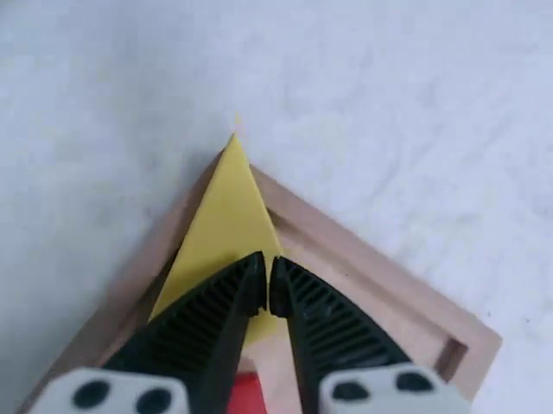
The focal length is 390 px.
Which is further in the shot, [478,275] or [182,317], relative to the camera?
[478,275]

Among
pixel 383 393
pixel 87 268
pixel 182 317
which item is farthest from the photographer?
pixel 87 268

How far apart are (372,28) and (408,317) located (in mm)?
118

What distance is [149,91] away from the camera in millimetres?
149

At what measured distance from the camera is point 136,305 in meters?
0.137

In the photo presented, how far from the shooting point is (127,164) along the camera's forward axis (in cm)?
14.4

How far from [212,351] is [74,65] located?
12.3cm

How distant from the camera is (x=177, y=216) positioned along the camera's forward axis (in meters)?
0.141

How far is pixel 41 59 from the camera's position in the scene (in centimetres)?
14.6

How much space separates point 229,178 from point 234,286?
43 mm

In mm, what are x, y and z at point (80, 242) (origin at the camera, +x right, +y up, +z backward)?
(-73, -13, -139)

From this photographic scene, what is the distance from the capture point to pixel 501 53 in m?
0.169

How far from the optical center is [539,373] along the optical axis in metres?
0.150

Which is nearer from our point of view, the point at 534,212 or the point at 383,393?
the point at 383,393

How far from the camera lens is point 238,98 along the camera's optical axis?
15.2cm

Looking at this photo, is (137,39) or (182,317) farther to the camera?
(137,39)

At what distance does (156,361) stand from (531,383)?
143 millimetres

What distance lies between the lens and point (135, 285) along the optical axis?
0.450 feet

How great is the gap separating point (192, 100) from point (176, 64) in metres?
0.016

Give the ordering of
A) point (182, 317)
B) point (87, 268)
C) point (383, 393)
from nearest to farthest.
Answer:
point (383, 393) → point (182, 317) → point (87, 268)

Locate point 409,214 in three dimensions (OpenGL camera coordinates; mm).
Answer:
(48, -3, -153)

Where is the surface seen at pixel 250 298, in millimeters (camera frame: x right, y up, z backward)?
(-11, -28, -118)
